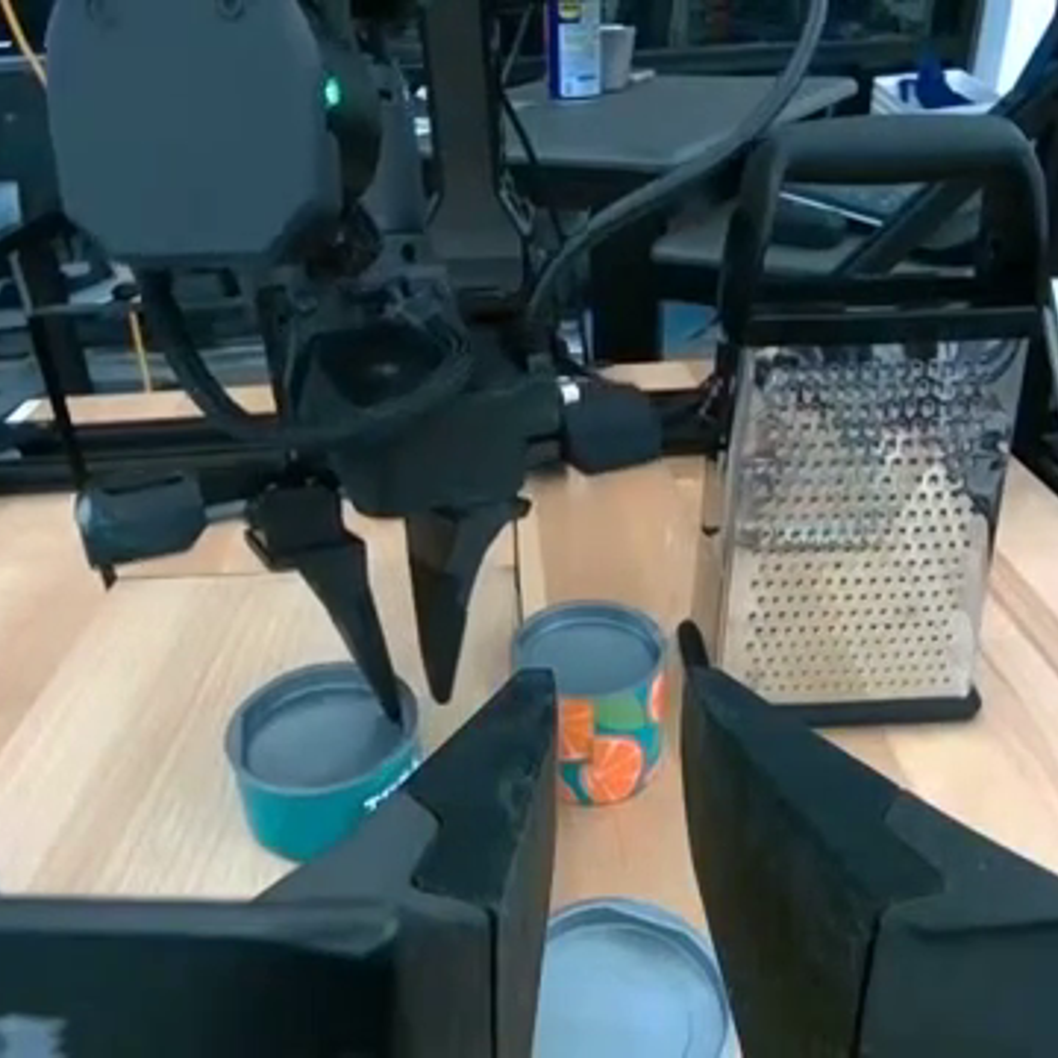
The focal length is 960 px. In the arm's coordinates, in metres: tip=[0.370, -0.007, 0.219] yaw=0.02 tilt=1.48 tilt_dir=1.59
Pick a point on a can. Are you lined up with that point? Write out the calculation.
Can: at (592, 642)
Where the gripper would land if lowered vertically: below the picture
Offset right in the picture ≈ 0.013 m
Offset up in the picture ≈ 0.252 m
Picture right, in the arm's axes = (cos(yaw), sin(yaw)) = (cos(0.02), sin(0.02)) = (1.000, 0.020)
Picture up, in the arm's axes = (-sin(yaw), cos(yaw)) = (-0.020, 1.000)
Move = offset right × picture right + offset up × picture up = 0.013 × (1.000, 0.020) + 0.252 × (-0.020, 1.000) = (0.008, 0.252) m
Target = tip + move = (0.370, -0.007) + (0.008, 0.252) = (0.378, 0.245) m
Length of the move = √(0.008² + 0.252²) = 0.252 m
Lined up (within 0.02 m)? 0.252 ≥ 0.02, so no
